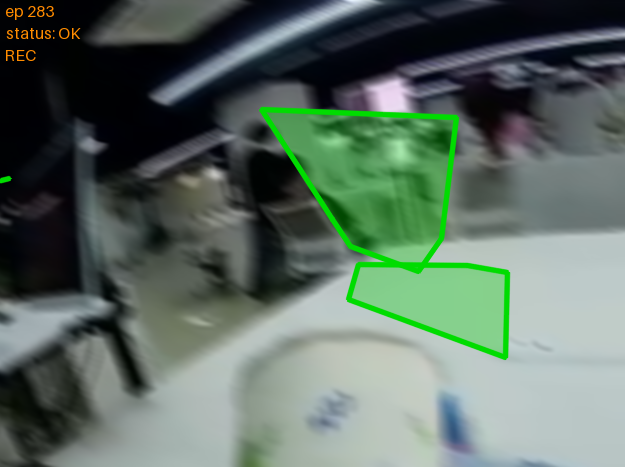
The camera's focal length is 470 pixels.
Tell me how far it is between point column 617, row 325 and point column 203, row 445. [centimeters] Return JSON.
{"estimate_cm": 49}

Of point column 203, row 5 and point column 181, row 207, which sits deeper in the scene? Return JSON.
{"estimate": "point column 181, row 207"}

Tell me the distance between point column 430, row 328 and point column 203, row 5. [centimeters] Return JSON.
{"estimate_cm": 319}

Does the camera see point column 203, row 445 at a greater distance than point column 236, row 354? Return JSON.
{"estimate": false}

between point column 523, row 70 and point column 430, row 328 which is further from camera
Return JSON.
{"estimate": "point column 523, row 70"}

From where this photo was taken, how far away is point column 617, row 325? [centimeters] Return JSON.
{"estimate_cm": 46}

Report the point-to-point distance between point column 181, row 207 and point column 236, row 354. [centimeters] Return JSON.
{"estimate_cm": 514}

